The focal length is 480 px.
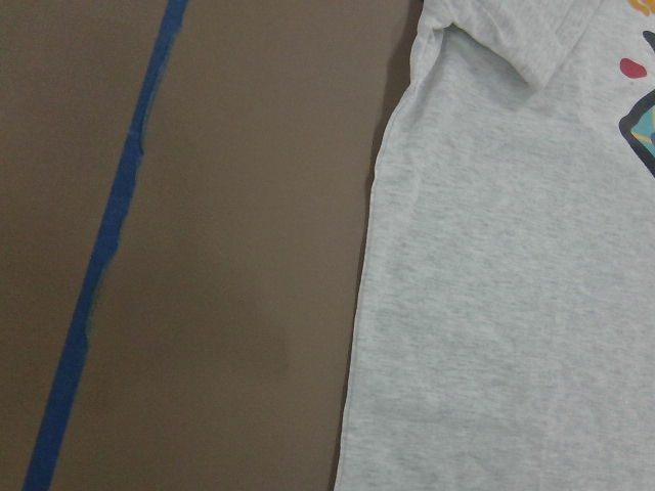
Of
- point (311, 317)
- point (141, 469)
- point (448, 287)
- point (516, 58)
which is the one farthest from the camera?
point (516, 58)

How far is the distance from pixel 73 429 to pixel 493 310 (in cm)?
21.0

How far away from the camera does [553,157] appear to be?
28.9 centimetres

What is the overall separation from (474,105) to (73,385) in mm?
254

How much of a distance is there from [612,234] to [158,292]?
0.865 feet

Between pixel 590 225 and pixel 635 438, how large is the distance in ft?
0.41

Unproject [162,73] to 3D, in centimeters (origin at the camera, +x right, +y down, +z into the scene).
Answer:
(-8.2, -8.7, 23.6)

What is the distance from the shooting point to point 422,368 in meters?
0.24

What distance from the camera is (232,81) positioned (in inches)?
9.66

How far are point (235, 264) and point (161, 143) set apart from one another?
0.225 feet

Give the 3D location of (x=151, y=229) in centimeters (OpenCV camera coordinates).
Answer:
(-8.2, -0.9, 22.1)

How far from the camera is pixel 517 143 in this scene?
0.929ft

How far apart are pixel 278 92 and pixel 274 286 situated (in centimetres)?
10.3

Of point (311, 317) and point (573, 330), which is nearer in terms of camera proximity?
point (311, 317)

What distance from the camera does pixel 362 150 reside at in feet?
0.85

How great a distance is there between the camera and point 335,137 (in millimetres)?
255

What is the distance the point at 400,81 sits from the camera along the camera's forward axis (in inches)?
10.74

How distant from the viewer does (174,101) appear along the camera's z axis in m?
0.23

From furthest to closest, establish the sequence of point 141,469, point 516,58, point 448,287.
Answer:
point 516,58
point 448,287
point 141,469

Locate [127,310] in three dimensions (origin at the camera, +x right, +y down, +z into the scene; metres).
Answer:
(-0.089, 0.028, 0.212)

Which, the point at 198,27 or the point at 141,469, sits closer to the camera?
the point at 141,469

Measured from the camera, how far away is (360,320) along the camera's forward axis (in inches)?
9.37

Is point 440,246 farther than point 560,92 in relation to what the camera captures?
No
